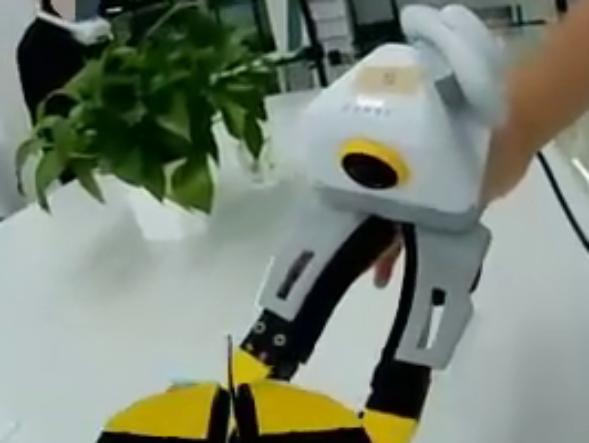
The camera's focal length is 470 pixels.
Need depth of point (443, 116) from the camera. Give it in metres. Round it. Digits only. 0.16
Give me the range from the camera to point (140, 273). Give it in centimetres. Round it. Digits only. 62
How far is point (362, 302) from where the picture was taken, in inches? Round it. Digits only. 19
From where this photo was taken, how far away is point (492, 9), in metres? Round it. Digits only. 5.09
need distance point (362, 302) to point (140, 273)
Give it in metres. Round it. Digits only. 0.32
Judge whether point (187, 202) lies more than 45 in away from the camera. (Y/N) N.
